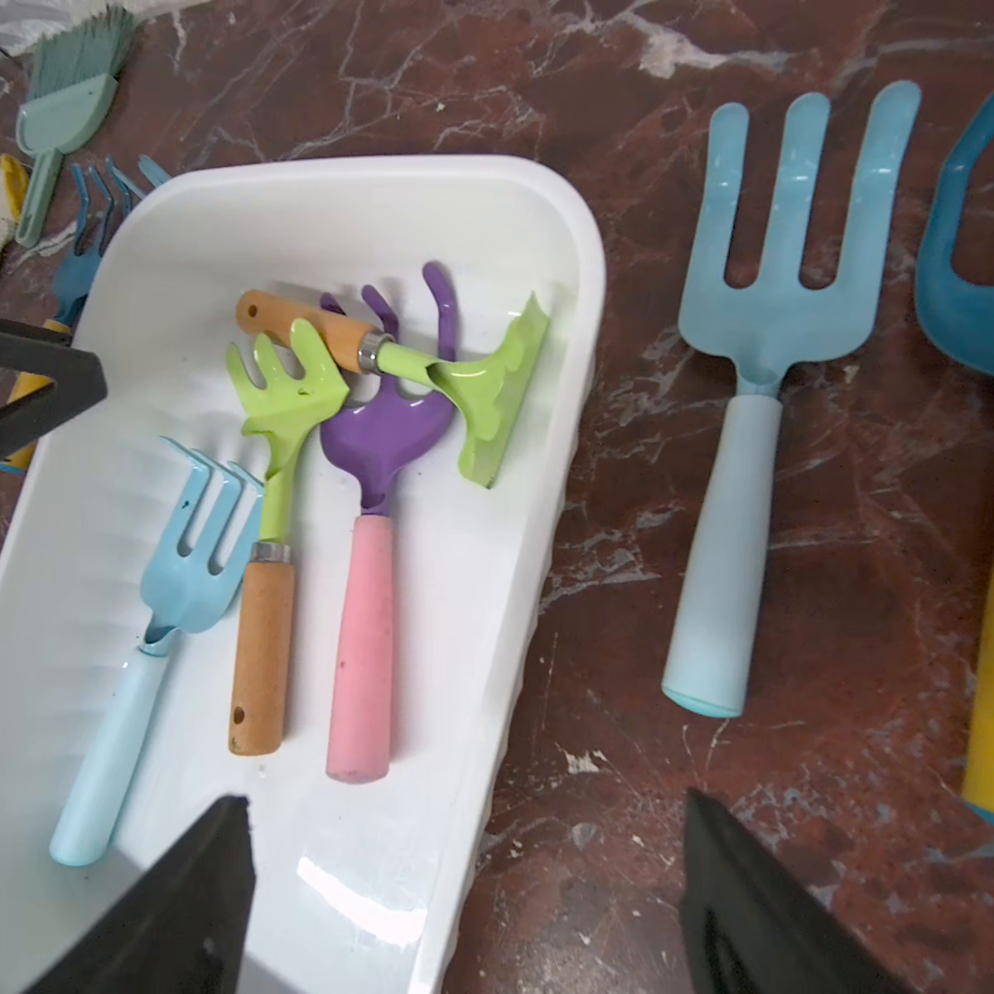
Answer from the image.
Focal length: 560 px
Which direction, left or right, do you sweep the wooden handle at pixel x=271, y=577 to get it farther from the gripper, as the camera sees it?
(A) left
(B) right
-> (A) left
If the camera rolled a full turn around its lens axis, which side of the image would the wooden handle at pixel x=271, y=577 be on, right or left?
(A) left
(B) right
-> (A) left
